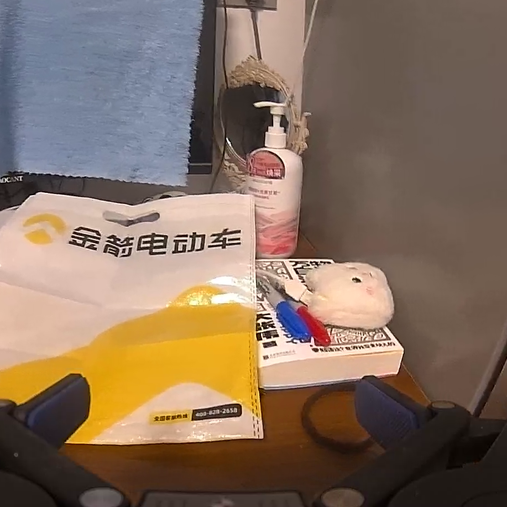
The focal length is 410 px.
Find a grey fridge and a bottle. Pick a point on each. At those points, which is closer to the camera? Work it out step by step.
Grey fridge: pixel (485, 88), depth ≈ 19.5 cm
Bottle: pixel (273, 166), depth ≈ 46.5 cm
Depths: 19.5 < 46.5
Answer: grey fridge
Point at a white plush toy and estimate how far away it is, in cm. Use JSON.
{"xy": [347, 293], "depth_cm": 31.7}
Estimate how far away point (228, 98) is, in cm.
57.7
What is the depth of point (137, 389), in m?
0.294
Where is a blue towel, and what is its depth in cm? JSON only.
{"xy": [86, 53], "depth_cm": 48.3}
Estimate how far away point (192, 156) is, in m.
0.574
